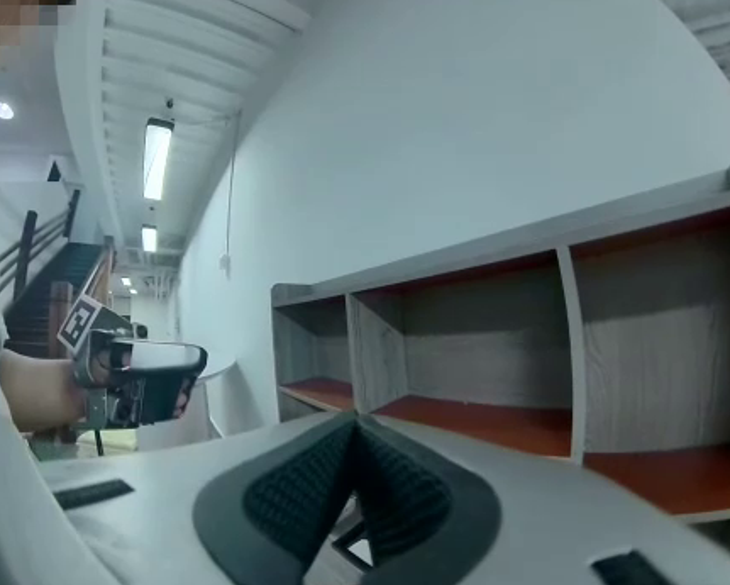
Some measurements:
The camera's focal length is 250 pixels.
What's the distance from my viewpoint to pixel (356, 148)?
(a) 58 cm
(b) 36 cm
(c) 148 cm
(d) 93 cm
(a)
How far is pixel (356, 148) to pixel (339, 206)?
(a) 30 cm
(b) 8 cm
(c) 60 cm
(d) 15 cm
(d)
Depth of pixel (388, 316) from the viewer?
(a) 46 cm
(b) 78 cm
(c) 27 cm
(a)
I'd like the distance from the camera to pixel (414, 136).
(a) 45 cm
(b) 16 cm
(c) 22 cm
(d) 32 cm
(a)
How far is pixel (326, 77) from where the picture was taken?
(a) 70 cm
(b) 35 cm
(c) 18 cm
(a)
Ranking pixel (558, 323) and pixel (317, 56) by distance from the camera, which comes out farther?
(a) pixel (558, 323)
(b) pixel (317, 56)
(b)
